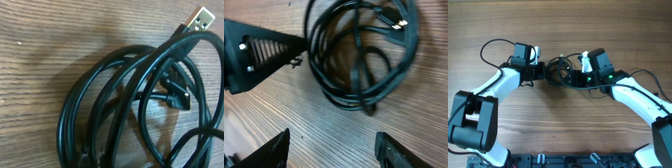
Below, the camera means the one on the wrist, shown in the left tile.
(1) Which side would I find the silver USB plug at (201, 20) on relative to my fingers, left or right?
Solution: right
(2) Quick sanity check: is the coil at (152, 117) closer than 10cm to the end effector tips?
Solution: yes
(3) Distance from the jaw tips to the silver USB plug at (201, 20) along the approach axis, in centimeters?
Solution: 6cm
